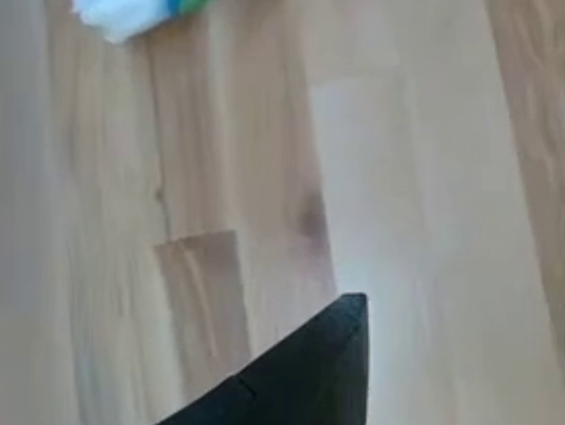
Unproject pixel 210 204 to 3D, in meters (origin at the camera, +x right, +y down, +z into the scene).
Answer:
(-0.032, -0.004, 0.323)

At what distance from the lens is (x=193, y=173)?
12.92 inches

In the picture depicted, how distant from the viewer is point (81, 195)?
0.35 m

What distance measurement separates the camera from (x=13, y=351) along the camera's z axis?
0.35 m

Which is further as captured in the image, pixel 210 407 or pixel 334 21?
pixel 334 21

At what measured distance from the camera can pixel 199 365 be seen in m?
0.32

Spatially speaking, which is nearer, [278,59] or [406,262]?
[406,262]

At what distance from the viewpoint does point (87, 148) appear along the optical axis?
35.0 centimetres

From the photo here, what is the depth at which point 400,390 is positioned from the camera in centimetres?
28.1

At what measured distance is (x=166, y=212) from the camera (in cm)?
33.1

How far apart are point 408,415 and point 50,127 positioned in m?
0.22

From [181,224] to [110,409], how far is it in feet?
0.29

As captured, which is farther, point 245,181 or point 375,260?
point 245,181

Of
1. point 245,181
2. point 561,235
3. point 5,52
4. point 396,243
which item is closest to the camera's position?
point 561,235

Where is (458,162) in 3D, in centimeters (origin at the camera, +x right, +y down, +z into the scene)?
(7.7, -2.2, 28.4)

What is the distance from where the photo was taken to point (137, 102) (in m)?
0.34

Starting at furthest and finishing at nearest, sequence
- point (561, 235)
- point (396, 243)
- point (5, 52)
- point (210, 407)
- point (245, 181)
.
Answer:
point (5, 52), point (245, 181), point (396, 243), point (561, 235), point (210, 407)

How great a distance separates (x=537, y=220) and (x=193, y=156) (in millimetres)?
162

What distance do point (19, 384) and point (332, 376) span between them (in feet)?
1.00

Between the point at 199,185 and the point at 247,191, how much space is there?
0.02 m

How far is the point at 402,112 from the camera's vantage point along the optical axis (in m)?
0.30

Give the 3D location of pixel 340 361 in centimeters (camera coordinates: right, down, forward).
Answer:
(0.7, 1.8, 8.0)

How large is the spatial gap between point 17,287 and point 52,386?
52mm
